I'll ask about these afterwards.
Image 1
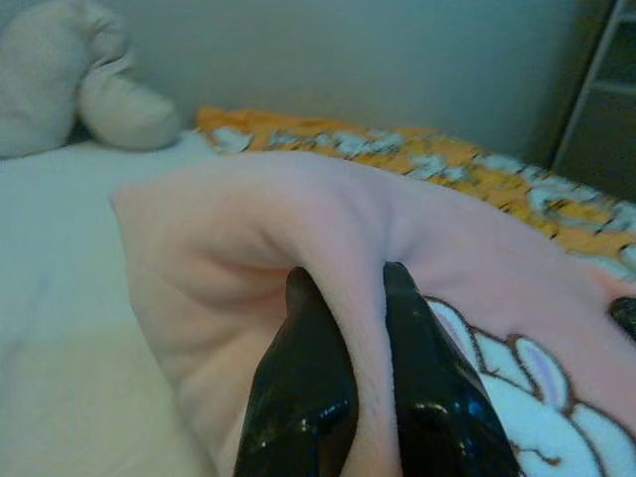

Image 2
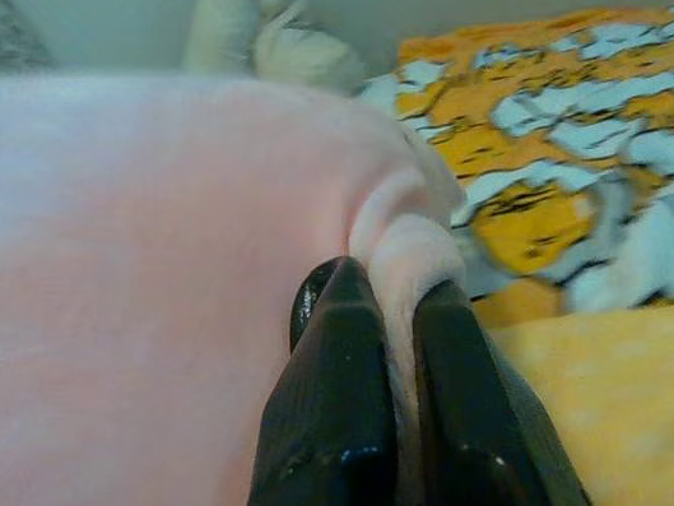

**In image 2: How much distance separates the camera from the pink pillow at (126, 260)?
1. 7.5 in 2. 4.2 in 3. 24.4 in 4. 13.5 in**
2

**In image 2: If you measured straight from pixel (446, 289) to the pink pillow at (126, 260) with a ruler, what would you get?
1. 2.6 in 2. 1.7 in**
1

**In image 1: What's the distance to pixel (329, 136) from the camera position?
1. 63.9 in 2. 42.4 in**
2

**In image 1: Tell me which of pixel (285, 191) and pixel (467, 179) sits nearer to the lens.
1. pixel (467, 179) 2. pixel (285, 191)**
2

